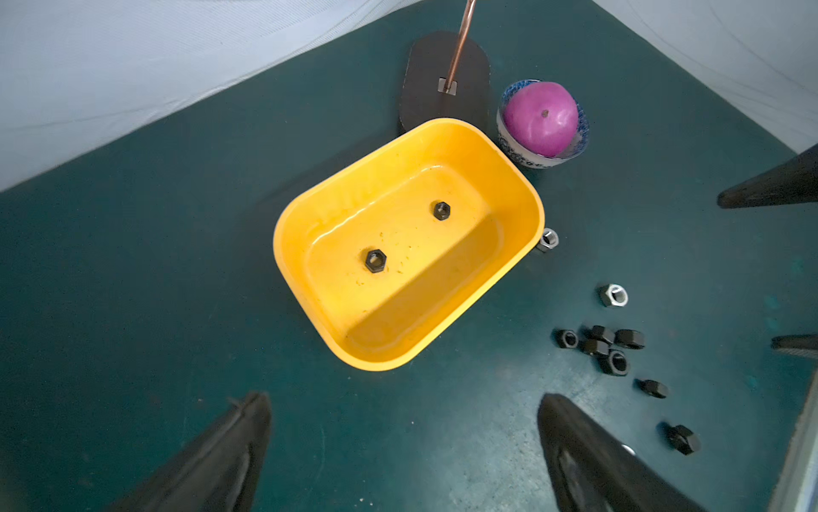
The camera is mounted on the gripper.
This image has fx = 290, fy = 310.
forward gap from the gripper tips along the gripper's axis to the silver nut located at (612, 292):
8.3 in
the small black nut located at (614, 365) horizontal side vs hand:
right
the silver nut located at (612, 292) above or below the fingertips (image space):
above
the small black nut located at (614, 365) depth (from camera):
11.9 in
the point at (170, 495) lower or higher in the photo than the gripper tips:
lower
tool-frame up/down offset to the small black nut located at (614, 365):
down by 6.0 in
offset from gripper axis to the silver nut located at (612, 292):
right by 9.5 in; down by 4.1 in
